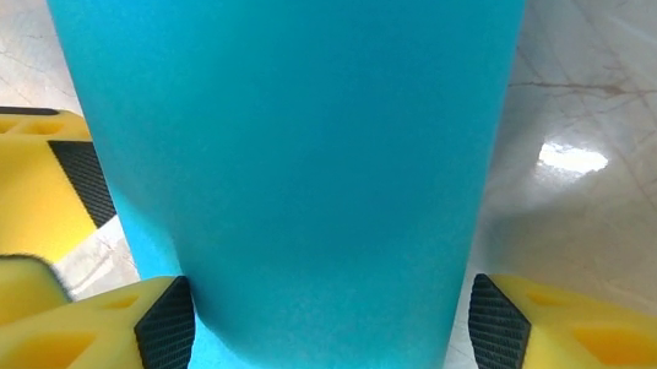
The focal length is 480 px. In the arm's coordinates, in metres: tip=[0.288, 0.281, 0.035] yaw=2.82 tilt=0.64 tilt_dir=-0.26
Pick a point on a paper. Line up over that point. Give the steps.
Paper: pixel (292, 66)
Spot straight below the gripper: (330, 299)
Gap right in the image ≈ 0.003 m
Gap up in the image ≈ 0.052 m
Image right, in the arm's axes = (cos(yaw), sin(yaw)) = (cos(2.82), sin(2.82)) = (-0.949, 0.316)
Image up, in the arm's axes = (-sin(yaw), cos(yaw)) = (-0.316, -0.949)
Move = gap right × image right + gap up × image up = 0.003 × (-0.949, 0.316) + 0.052 × (-0.316, -0.949) = (-0.019, -0.048) m
Target = tip + move = (0.288, 0.281) + (-0.019, -0.048) = (0.269, 0.233) m
Length of the move = √((-0.019)² + (-0.048)²) = 0.052 m
Already lined up (within 0.02 m)? 0.052 ≥ 0.02, so no
